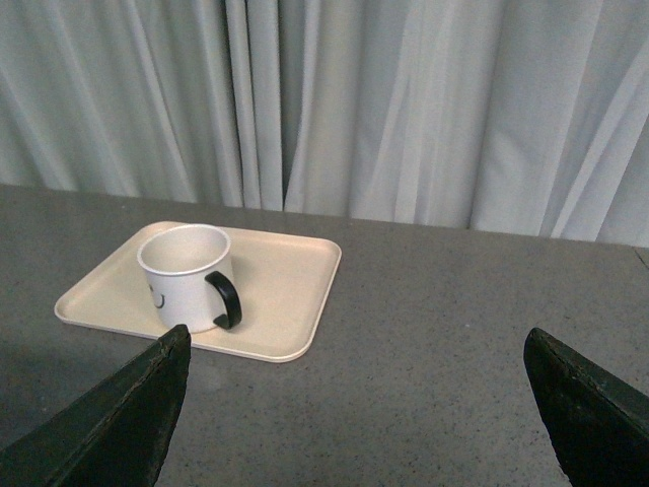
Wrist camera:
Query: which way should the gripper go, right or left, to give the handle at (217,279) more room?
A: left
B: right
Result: B: right
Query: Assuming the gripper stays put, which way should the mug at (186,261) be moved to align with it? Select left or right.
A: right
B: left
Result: A: right
